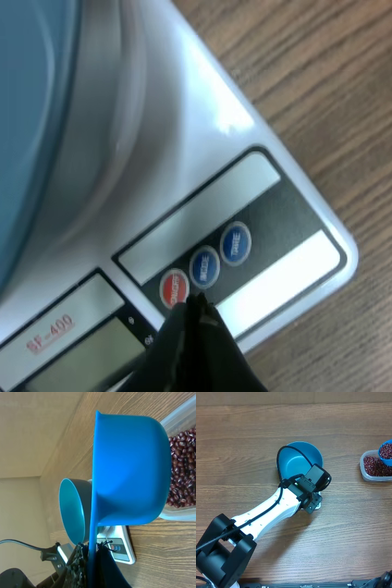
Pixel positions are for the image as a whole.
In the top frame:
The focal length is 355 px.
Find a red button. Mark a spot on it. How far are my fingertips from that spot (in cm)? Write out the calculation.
Where the fingertips would meet: pixel (195, 322), depth ≈ 9.5 cm
Red button: pixel (174, 288), depth ≈ 13.1 cm
Ahead = object depth - fingertip depth = 13.1 - 9.5 = 3.6 cm
Right of the fingertips ≈ -0.8 cm
Down from the fingertips ≈ 0.0 cm
Straight-line distance = √(ahead² + right² + down²) = √(3.6² + (-0.8)² + 0.0²) = 3.7 cm
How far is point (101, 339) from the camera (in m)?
0.136
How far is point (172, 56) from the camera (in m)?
0.119
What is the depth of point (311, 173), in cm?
14.0
